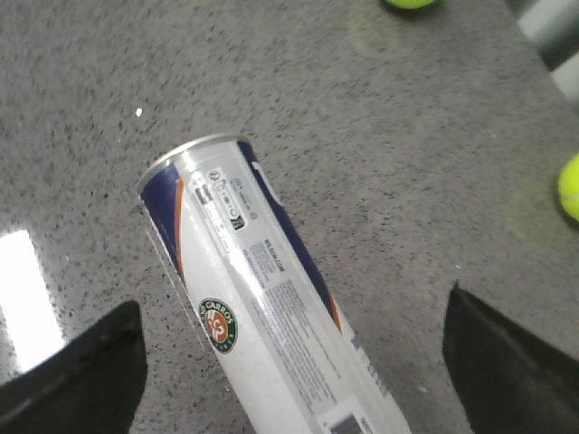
The side offset from the fingertips to the ball near [567, 185] works out to 8.4 inches right.
